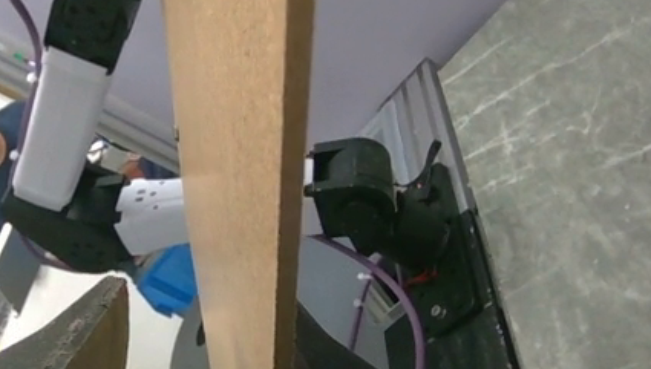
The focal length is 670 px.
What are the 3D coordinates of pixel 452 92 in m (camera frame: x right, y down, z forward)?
(0.141, -0.105, 0.798)

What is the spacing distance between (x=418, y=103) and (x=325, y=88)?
0.129 metres

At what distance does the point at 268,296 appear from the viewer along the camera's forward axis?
0.310 feet

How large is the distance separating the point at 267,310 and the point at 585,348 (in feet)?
1.442

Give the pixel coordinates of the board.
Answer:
[238,72]

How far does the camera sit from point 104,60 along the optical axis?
483 millimetres

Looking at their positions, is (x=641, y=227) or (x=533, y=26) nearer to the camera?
(x=641, y=227)

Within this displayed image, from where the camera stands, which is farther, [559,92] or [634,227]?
[559,92]

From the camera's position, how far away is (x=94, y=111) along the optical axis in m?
0.518

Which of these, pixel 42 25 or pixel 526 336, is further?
pixel 42 25

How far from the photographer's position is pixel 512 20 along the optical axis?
762 millimetres

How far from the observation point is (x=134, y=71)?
2.857 ft

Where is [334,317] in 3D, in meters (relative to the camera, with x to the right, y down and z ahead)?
(0.008, 0.152, 0.767)

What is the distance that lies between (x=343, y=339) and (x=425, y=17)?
1.302 feet

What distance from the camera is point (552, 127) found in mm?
624

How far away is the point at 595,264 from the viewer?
0.513 meters

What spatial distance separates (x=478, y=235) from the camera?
0.639 m

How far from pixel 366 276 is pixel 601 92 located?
291 millimetres
